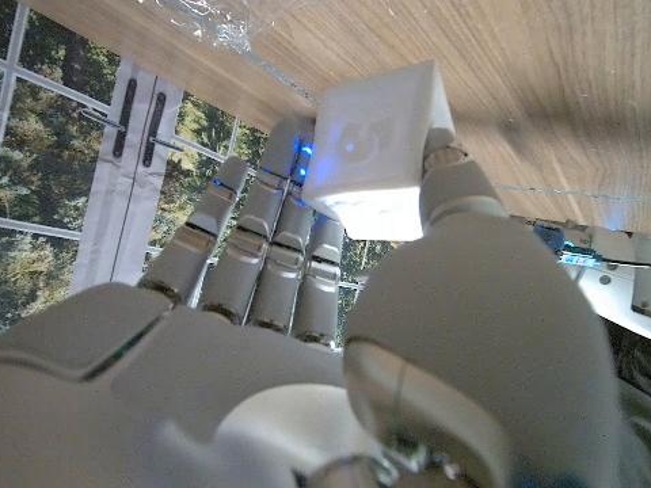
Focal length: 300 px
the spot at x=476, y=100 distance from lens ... 33cm
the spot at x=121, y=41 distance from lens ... 43cm
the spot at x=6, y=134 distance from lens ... 41cm
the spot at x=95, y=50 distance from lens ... 46cm
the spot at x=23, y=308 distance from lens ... 45cm
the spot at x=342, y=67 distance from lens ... 34cm
